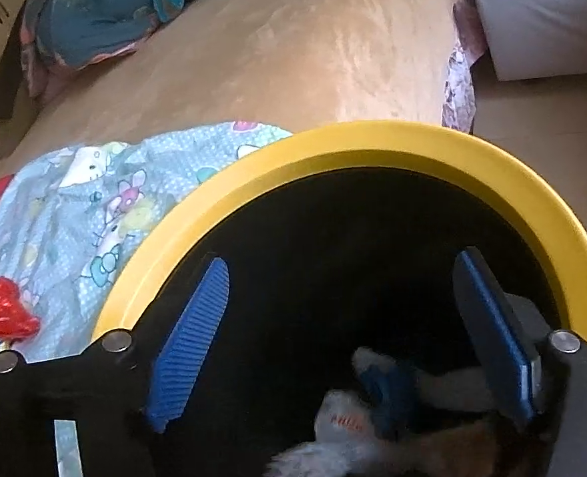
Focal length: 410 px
Prompt: Work out how far pixel (183, 9) is from the camera's viewpoint.
Response: about 95.3 cm

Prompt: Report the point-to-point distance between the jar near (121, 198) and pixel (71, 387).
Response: This photo doesn't show any jar.

Prompt: Of the yellow-rimmed bin near (569, 217) and pixel (38, 199), which is a longer way from the camera?
Response: pixel (38, 199)

